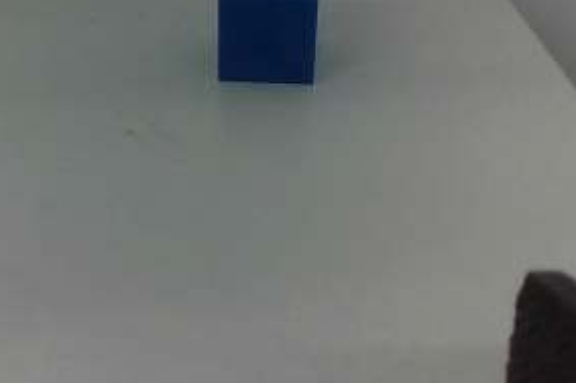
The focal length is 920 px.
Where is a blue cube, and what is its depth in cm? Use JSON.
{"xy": [269, 17], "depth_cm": 46.6}
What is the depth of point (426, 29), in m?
0.54
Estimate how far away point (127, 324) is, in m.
0.33
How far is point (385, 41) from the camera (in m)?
0.53
